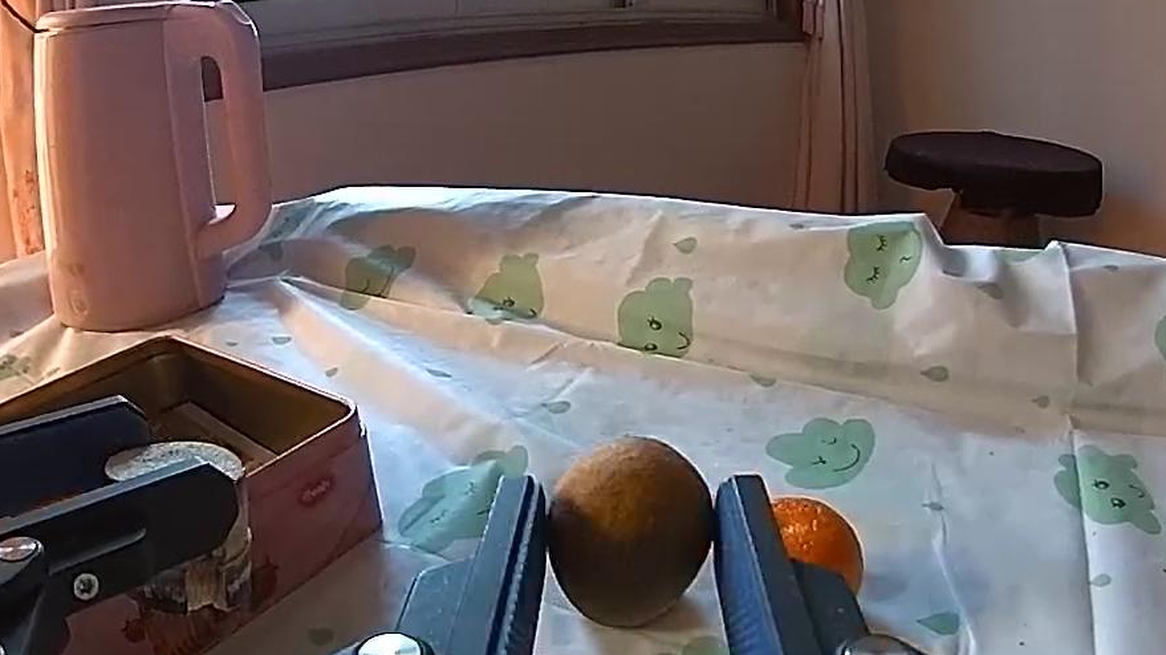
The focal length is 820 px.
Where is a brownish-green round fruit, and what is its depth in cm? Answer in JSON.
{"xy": [630, 525], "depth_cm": 11.2}
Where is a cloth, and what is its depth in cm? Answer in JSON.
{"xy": [1088, 466], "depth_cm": 30.1}
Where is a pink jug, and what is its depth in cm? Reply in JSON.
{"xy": [130, 184], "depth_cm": 45.7}
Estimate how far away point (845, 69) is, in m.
2.282
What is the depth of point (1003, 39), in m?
2.212
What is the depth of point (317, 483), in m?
0.259
